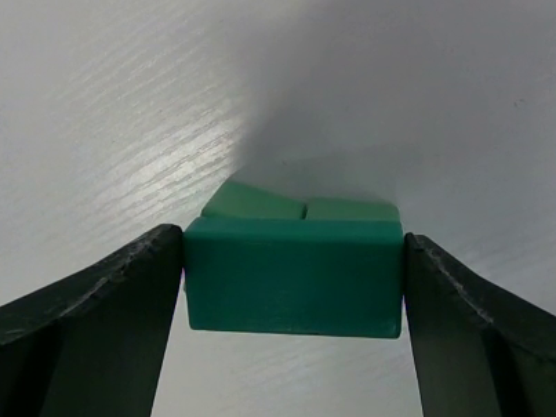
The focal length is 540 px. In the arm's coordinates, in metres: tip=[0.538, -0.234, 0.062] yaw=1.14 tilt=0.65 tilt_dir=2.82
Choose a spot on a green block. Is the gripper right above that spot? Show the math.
Green block: at (294, 285)
Going straight down, the gripper lands at: (289, 242)
Offset right in the image ≈ 0.002 m
Offset up in the image ≈ -0.009 m
Image right, in the arm's axes = (cos(yaw), sin(yaw)) = (cos(1.14), sin(1.14)) = (0.418, 0.909)
Image up, in the arm's axes = (-sin(yaw), cos(yaw)) = (-0.909, 0.418)
Move = offset right * image right + offset up * image up = 0.002 * (0.418, 0.909) + (-0.009) * (-0.909, 0.418) = (0.009, -0.002) m
Target = tip + move = (0.538, -0.234) + (0.009, -0.002) = (0.547, -0.236) m
Distance to move = sqrt(0.009^2 + (-0.002)^2) = 0.009 m
Lined up (within 0.02 m)? 0.009 < 0.02, so yes
